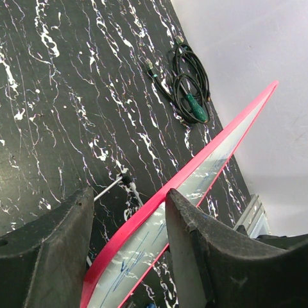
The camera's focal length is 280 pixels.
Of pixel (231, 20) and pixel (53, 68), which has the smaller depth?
pixel (53, 68)
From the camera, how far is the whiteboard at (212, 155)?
~8.3 inches
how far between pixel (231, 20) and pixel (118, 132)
~22.0 inches
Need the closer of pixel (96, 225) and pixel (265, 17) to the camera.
pixel (96, 225)
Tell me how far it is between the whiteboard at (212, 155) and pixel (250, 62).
~28.5 inches
